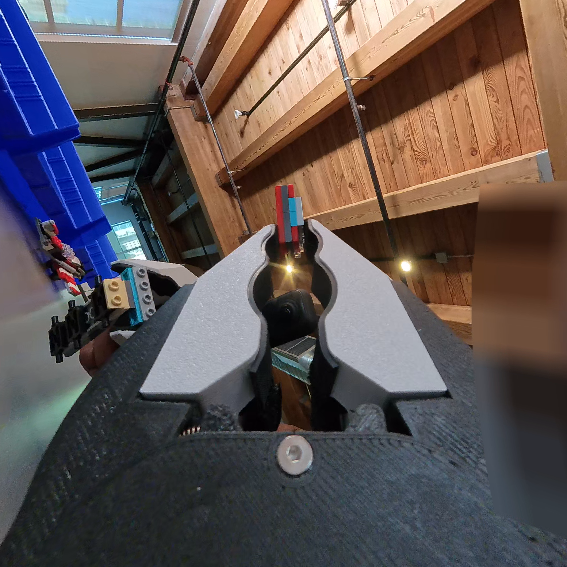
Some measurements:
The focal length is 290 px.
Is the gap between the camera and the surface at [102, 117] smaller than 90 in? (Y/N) N
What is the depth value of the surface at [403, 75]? 231.5 cm
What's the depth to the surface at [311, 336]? 411.5 cm
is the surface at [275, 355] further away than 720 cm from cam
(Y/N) N
